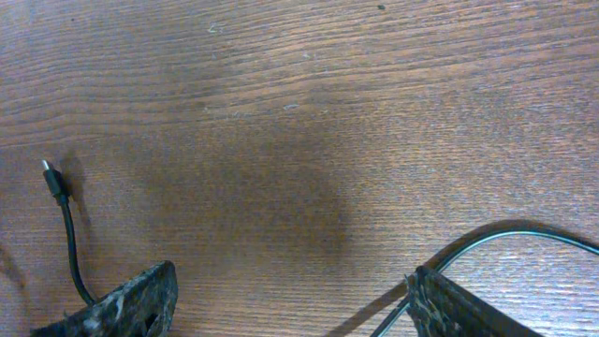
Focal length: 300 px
- the small plug left-right offset (centimeters; use signs: + is right): -13.7
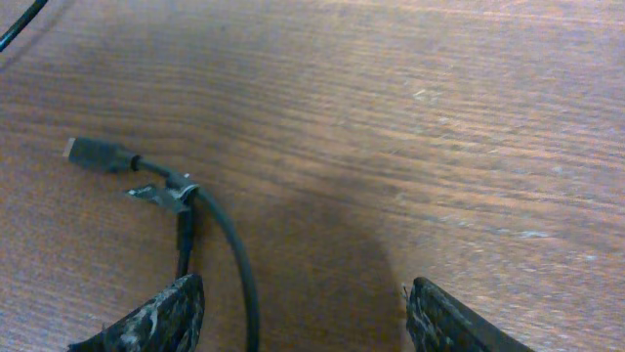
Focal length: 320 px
- the plug left-right offset (centimeters; use signs: + is right): -9.3
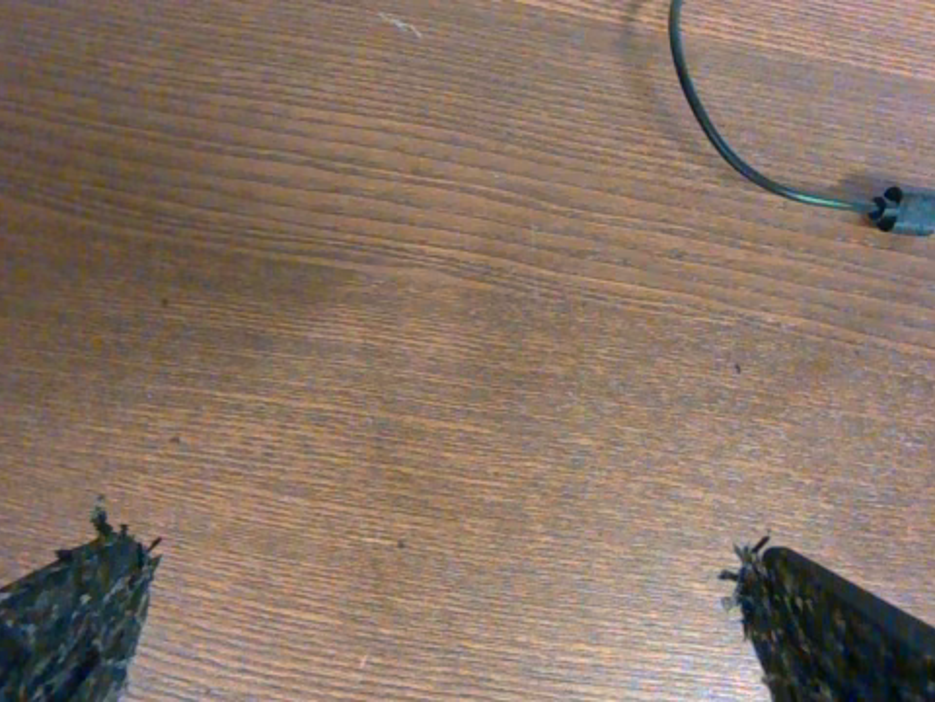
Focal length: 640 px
- the plug left-right offset (centimeters; use signs: + is right): 15.4
